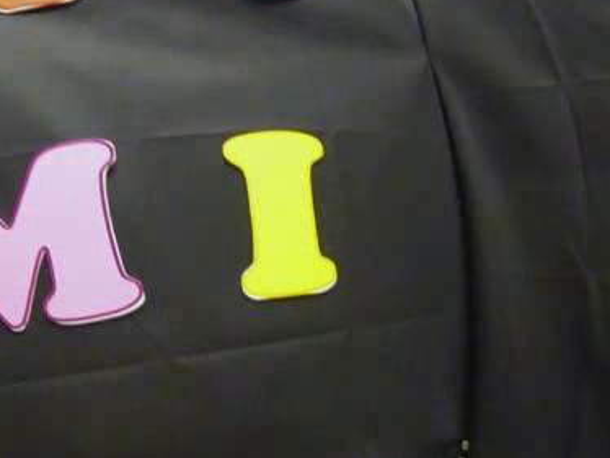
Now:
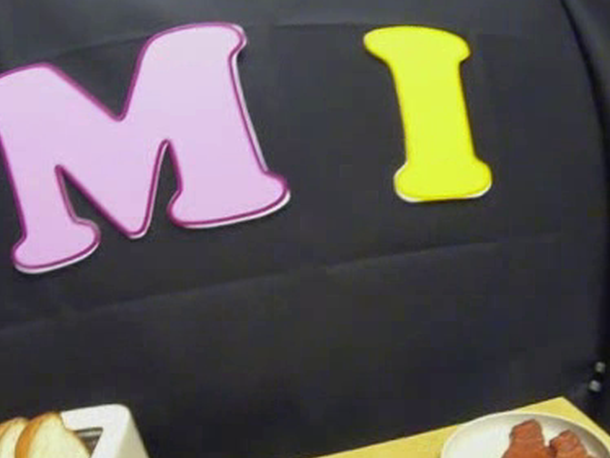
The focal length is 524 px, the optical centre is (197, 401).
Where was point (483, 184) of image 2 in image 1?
[327, 280]
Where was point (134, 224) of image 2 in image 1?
[16, 319]
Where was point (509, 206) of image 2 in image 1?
[356, 295]
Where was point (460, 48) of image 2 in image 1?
[315, 148]
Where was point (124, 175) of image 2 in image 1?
[9, 277]
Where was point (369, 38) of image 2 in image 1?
[228, 146]
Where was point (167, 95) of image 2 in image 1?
[47, 208]
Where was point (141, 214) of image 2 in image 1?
[21, 311]
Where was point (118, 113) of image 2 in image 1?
[7, 222]
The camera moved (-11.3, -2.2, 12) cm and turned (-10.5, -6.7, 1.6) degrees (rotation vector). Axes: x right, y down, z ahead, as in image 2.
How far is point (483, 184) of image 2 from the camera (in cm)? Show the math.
In image 1: (327, 280)
Lens distortion: too large to triangulate
Estimated depth ≈ 61.9 cm
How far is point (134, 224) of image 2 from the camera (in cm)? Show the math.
In image 1: (16, 319)
Lens distortion: too large to triangulate
Estimated depth ≈ 60.3 cm
